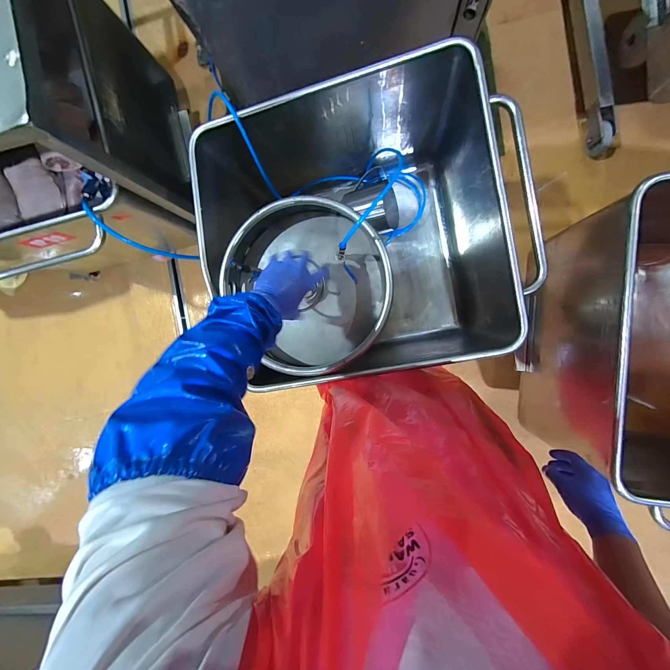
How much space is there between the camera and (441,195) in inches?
42.62

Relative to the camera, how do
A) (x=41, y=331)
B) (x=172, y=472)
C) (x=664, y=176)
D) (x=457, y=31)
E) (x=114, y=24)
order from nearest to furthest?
(x=172, y=472) → (x=664, y=176) → (x=457, y=31) → (x=114, y=24) → (x=41, y=331)

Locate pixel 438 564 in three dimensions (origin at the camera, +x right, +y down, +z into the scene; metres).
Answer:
(0.070, 0.156, 0.211)

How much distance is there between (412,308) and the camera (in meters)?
1.161

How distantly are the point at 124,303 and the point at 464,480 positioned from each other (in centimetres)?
167.1

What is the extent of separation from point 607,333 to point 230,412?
0.811m

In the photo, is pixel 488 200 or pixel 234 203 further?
pixel 234 203

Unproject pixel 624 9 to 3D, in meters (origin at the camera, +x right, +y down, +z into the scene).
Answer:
(1.021, -1.150, 1.099)

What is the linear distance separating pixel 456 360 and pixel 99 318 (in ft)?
5.830

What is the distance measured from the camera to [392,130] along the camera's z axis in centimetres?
89.3

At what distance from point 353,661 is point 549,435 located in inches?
38.90

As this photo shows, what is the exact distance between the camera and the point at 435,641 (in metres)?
0.167

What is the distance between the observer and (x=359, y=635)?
0.558 ft

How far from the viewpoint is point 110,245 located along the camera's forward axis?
4.474 feet

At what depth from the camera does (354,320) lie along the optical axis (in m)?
0.732

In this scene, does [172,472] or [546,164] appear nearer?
[172,472]

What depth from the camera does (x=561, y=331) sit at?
0.972m

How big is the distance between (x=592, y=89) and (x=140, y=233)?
1.793 m

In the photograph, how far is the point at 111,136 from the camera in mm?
809

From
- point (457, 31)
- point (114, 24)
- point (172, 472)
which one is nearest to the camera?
point (172, 472)

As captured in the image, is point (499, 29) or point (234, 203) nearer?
point (234, 203)

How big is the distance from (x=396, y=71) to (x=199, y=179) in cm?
51.3

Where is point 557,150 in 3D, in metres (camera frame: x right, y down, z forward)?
(0.926, -0.769, 1.295)
